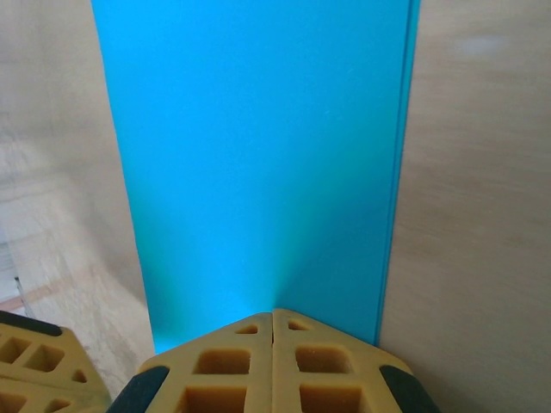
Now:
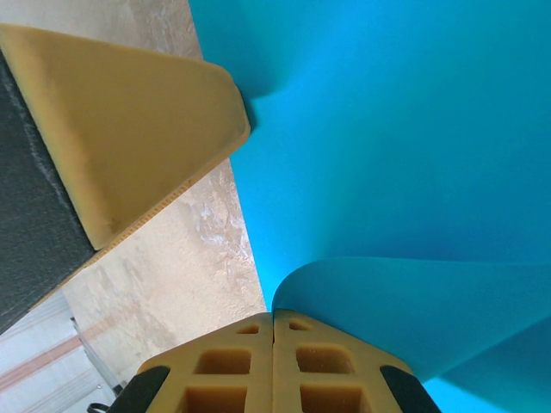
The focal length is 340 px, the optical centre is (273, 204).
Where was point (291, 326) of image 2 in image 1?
on the gripper
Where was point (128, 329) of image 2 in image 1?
[81, 321]
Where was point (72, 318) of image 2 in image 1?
[16, 278]
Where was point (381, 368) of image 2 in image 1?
on the gripper
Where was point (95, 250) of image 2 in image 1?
moved
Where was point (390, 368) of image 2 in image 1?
on the gripper
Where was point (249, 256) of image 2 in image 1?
hidden
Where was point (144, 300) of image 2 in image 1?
[106, 307]
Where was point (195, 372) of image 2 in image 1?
on the gripper
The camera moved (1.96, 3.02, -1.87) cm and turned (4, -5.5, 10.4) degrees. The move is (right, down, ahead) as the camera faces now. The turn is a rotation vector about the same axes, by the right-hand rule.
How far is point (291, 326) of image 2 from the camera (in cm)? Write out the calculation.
Match in image 1: it moves with the camera, so can't triangulate
Depth by eye ≈ 8.3 cm
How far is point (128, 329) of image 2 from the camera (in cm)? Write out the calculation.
Match in image 1: (81, 321)
Lens distortion: small
Corrected for the turn = (81, 321) rotated by (-4, 5.5, -10.4) degrees = (142, 372)
Disparity in y = 372 − 329 = 43 px
Pixels from centre = 372 − 204 = 168 px
Depth = (focal length × move down − pixels from centre × move ahead) / disparity = (340 × 3.02 − 168 × (-1.87)) / 43 = (1026.8 − (-314.16)) / 43 = 1340.96 / 43 = 31.2 cm
